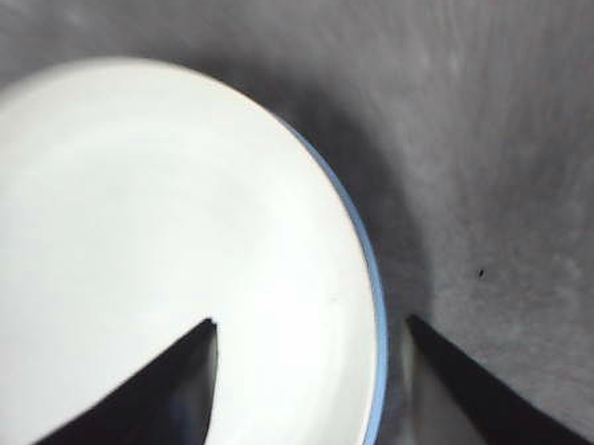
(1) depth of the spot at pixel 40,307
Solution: Its depth is about 26.3 cm.
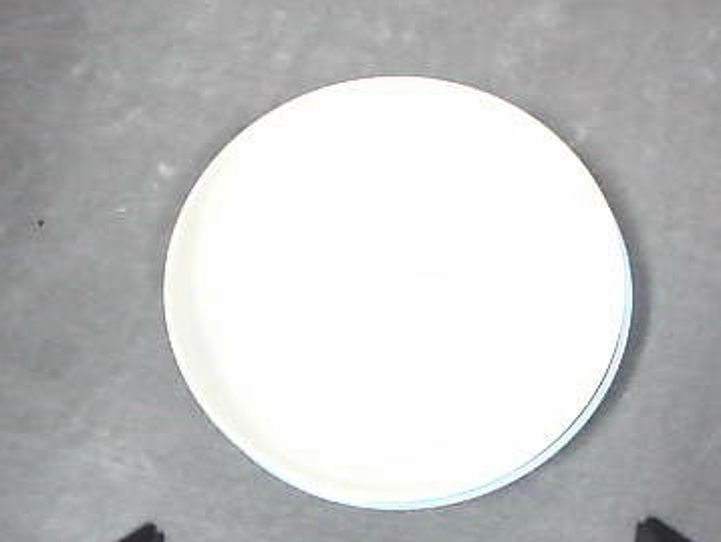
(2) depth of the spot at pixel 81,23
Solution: Its depth is about 53.6 cm.
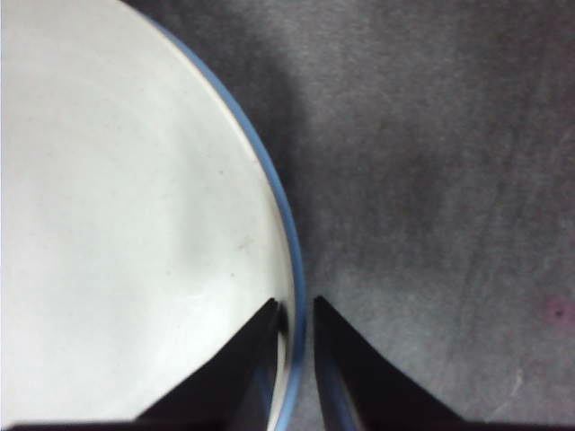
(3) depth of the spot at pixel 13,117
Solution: Its depth is about 14.8 cm.
